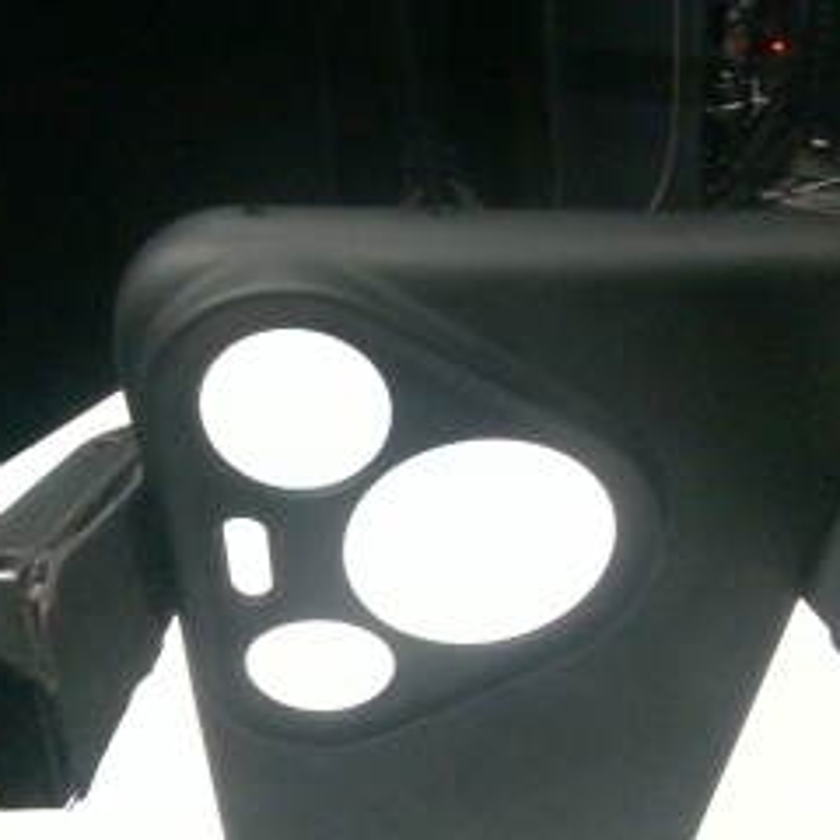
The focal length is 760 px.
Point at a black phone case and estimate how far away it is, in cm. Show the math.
Location: (512, 526)
Endpoints: (167, 521), (825, 530)
Size in pixels = sqrt((825 - 167)^2 + (530 - 521)^2) = 658 px
Physical size ≈ 7.0 cm
Depth = focal length * physical size / size in pixels = 760 * 7.0 / 658 = 8.1 cm
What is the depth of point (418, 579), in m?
0.081
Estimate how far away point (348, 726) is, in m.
0.090
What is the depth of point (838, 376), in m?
0.073
